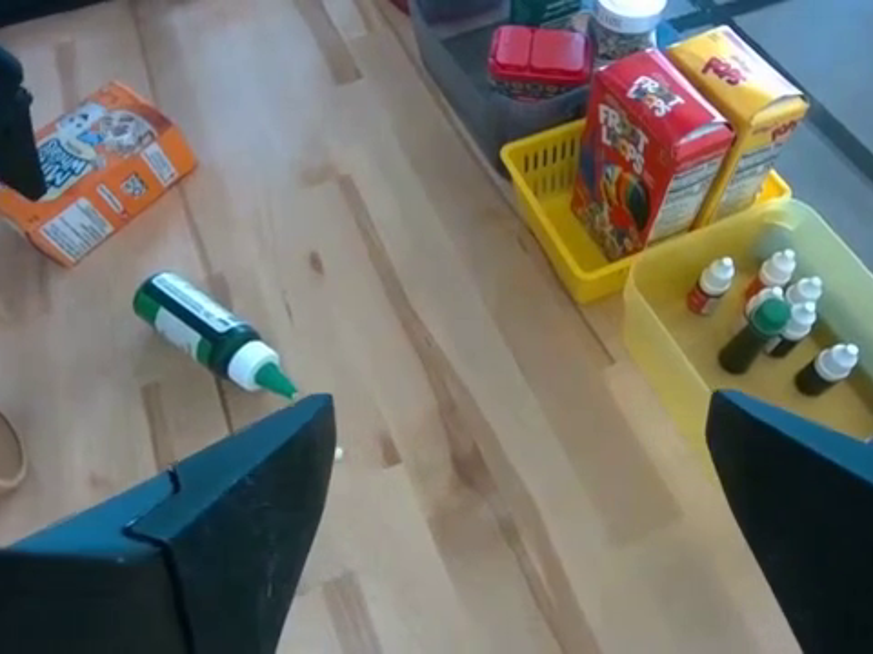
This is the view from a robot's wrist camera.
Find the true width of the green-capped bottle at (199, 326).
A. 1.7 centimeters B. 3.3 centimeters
B.
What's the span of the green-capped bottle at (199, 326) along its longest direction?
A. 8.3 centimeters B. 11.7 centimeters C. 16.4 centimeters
B.
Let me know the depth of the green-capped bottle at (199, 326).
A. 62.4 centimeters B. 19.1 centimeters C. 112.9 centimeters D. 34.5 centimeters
D.
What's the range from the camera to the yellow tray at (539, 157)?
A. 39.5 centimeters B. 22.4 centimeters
A.
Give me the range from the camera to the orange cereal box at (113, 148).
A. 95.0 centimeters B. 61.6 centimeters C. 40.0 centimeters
C.
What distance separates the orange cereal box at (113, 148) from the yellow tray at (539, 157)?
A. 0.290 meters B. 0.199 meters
A.
